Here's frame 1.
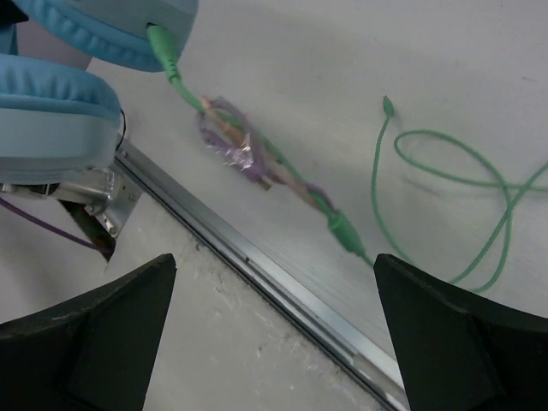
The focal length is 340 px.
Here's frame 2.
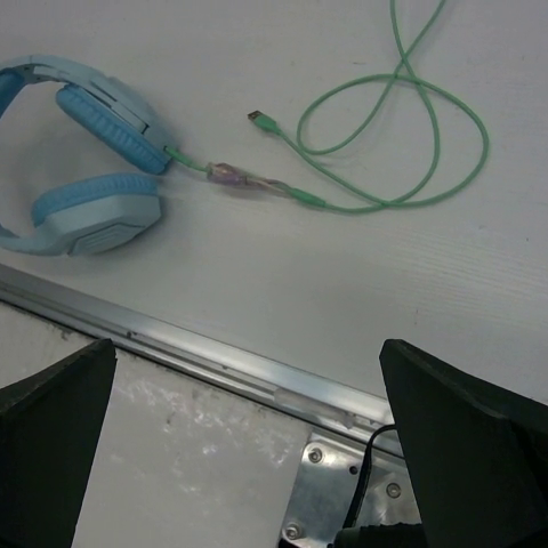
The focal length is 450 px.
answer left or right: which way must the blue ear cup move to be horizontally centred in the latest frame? right
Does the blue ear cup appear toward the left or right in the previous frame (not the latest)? left
